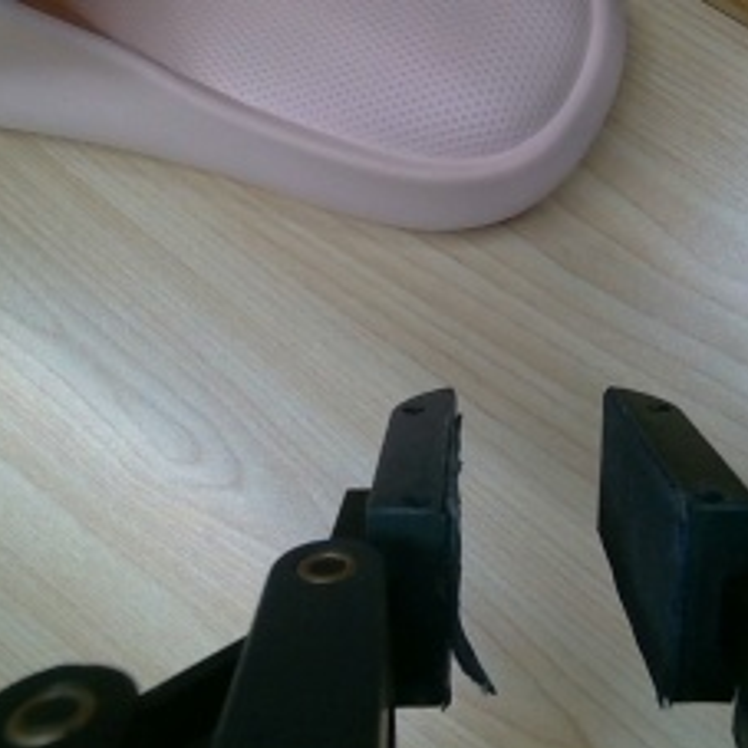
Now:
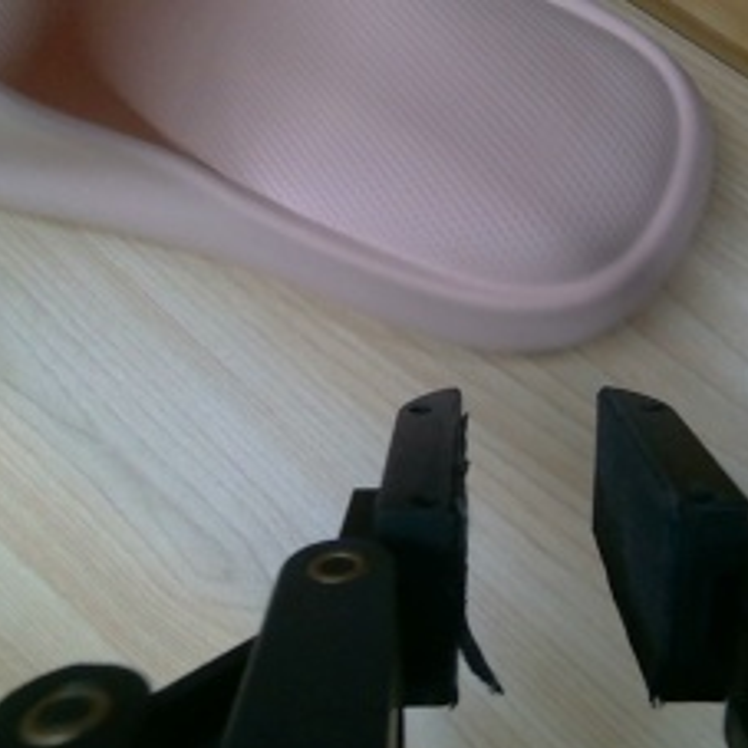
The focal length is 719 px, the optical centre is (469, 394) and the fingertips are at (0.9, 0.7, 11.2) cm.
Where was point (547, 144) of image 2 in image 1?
[471, 22]
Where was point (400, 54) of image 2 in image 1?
out of view
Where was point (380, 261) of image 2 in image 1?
[323, 143]
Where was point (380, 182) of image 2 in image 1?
[319, 68]
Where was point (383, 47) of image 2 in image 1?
out of view
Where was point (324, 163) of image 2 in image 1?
[266, 53]
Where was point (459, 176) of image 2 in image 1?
[392, 57]
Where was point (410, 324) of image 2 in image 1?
[354, 212]
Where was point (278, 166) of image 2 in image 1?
[224, 59]
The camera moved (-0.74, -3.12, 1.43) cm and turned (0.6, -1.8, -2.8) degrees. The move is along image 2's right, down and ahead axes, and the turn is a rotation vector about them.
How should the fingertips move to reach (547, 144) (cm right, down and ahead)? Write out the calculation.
In image 1: (471, 22)
Lens distortion: small
Corrected for the turn = (471, 22) rotated by (-0.6, 1.8, 2.8) degrees = (511, 32)
Disparity in y = 32 - 144 = -112 px
Pixels from centre = 32 - 394 = -362 px
Depth = (focal length × move down - pixels from centre × move ahead) / disparity = (719 × (-3.12) - (-362) × 1.43) / (-112) = (-2243.28 - (-517.66)) / (-112) = -1725.62 / (-112) = 15.4 cm
Right of the camera = (x - centre x) × depth / focal length = (547 - 469) × 15.4 / 719 = 1.7 cm
Down from the camera = (y - centre y) × depth / focal length = (144 - 394) × 15.4 / 719 = -5.4 cm
From the fingertips = (right, down, depth) - fingertips = (1.7, -5.4, 15.4) - (0.9, 0.7, 11.2) = (0.8, -6.1, 4.2) cm
Between the fingers? no
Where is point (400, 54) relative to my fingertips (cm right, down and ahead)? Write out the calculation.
In image 1: out of view, so can't triangulate
Estimated depth ≈ 16.4 cm
Right of the camera = (x - centre x) × depth / focal length = (400 - 469) × 16.4 / 719 = -1.6 cm
Down from the camera = (y - centre y) × depth / focal length = (54 - 394) × 16.4 / 719 = -7.8 cm
From the fingertips = (right, down, depth) - fingertips = (-1.6, -7.8, 16.4) - (0.9, 0.7, 11.2) = (-2.5, -8.5, 5.2) cm
Between the fingers? no
